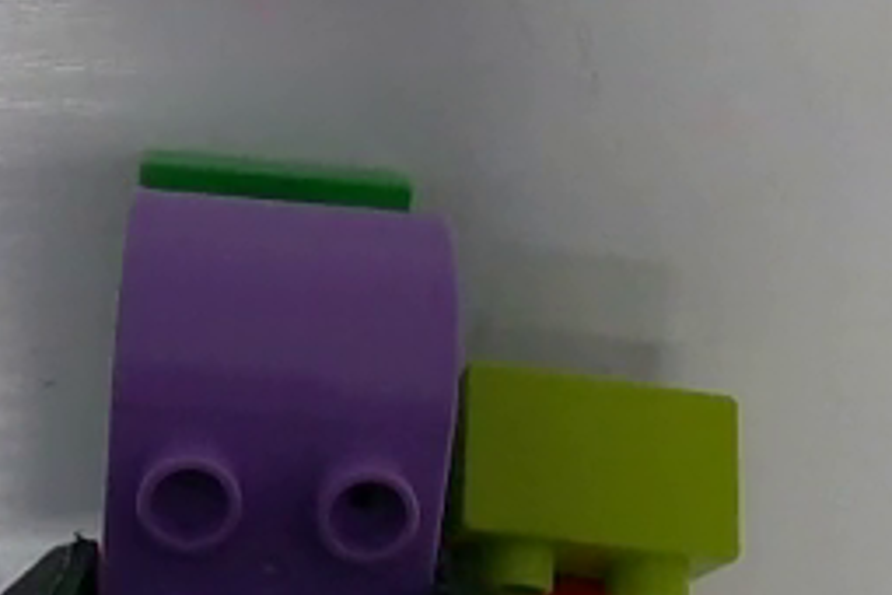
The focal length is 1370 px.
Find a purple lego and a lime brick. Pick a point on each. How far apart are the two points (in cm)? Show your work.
Purple lego: at (285, 411), depth ~ 12.4 cm
Lime brick: at (603, 481), depth ~ 15.2 cm
Difference across the image ~ 3.6 cm
Depth difference = 15.2 - 12.4 = 2.8 cm
Straight-line distance = sqrt(difference across the image**2 + depth difference**2) = sqrt(3.6**2 + 2.8**2) = 4.6 cm
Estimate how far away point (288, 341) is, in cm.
12.5
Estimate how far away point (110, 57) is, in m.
0.159
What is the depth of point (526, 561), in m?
0.152
